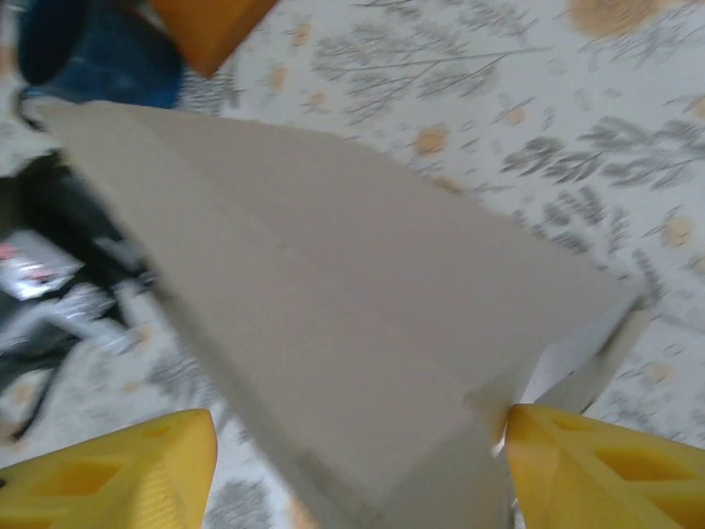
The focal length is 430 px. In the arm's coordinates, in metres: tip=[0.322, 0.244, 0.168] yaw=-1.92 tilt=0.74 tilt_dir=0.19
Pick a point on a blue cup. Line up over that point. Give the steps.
Blue cup: pixel (84, 50)
Spot straight below the gripper: (480, 374)
Offset right in the picture ≈ -0.227 m
Offset up in the picture ≈ 0.210 m
Picture right, in the arm's axes = (cos(yaw), sin(yaw)) = (cos(-1.92), sin(-1.92)) = (-0.342, -0.940)
Picture up, in the arm's axes = (-sin(yaw), cos(yaw)) = (0.940, -0.342)
Move = offset right · picture right + offset up · picture up = -0.227 · (-0.342, -0.940) + 0.210 · (0.940, -0.342) = (0.275, 0.142) m
Target = tip + move = (0.322, 0.244) + (0.275, 0.142) = (0.597, 0.386) m
Distance to move = √(0.275² + 0.142²) = 0.309 m
Lined up already (within 0.02 m)? 0.309 ≥ 0.02, so no
